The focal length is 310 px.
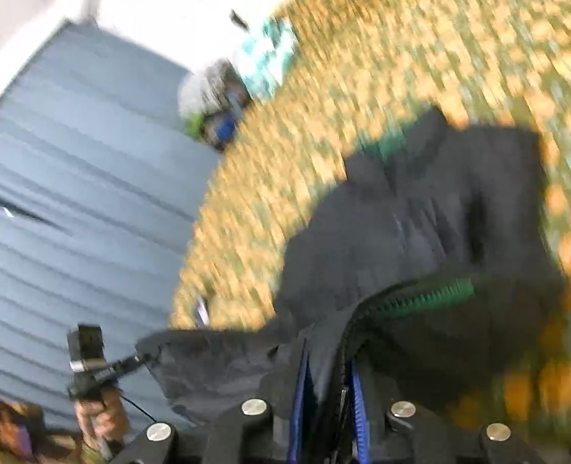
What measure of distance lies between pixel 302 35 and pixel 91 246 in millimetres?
1872

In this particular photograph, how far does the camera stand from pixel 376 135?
0.630m

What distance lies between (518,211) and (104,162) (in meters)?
2.417

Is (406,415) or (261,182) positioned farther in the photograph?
(261,182)

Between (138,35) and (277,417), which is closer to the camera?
(277,417)

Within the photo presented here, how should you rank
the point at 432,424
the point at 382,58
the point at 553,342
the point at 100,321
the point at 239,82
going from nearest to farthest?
the point at 432,424, the point at 553,342, the point at 382,58, the point at 100,321, the point at 239,82

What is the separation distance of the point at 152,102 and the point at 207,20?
80.2 centimetres

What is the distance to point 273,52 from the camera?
1.617 meters

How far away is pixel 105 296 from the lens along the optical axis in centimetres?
188.3

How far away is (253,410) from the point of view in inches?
2.81

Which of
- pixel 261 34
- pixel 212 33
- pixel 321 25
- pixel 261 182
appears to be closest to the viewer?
pixel 261 182

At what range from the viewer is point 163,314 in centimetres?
211.8

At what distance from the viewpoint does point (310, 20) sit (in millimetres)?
1405

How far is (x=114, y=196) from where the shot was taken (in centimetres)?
203.5

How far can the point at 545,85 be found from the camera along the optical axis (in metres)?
0.309

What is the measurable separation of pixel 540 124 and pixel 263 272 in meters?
0.670

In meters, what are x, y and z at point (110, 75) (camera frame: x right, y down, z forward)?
(-1.506, -1.336, 2.092)

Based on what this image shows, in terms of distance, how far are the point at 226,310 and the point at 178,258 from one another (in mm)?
1533

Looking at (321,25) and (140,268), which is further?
(140,268)

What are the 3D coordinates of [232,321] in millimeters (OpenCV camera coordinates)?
(-147, 238, 812)

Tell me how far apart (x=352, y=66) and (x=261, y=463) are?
41.58 inches

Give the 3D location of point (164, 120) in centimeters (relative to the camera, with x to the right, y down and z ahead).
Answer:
(-102.2, -93.3, 236.3)

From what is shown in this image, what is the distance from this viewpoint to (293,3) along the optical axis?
1512mm
